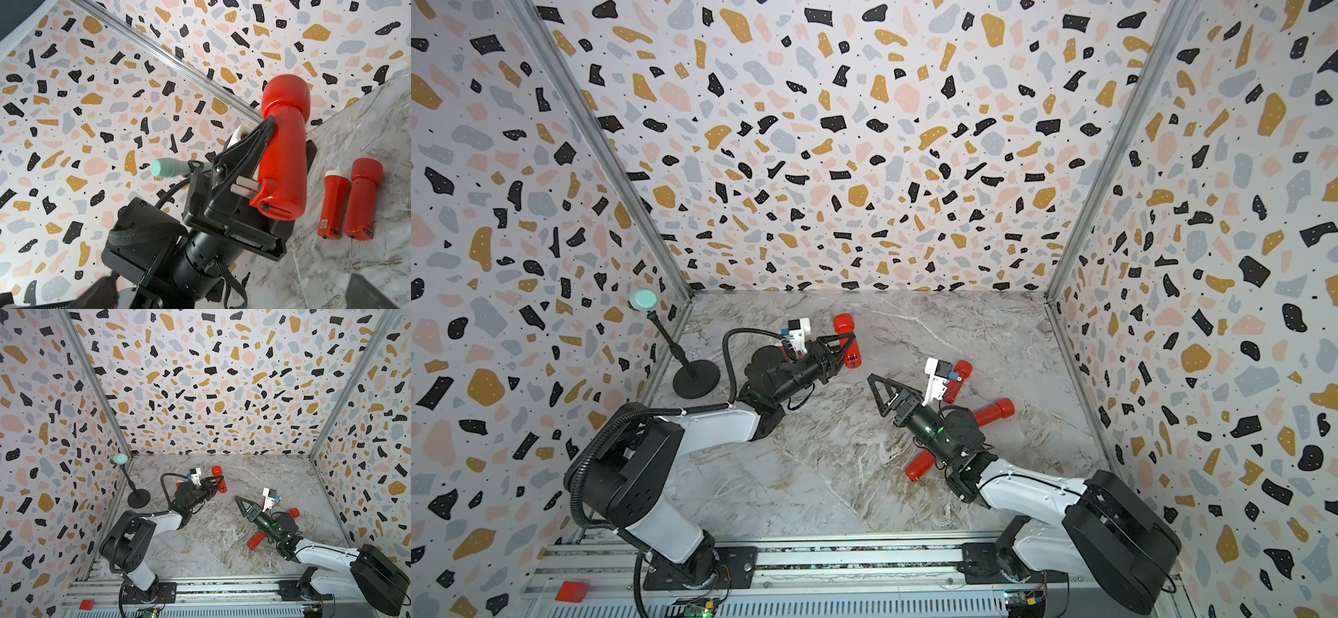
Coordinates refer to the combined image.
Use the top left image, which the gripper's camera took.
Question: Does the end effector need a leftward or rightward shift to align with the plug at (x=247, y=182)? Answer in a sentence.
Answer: From the hand's current position, the plug at (x=247, y=182) is to the right.

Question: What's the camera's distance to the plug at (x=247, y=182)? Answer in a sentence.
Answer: The z-distance from the camera to the plug at (x=247, y=182) is 17.5 centimetres.

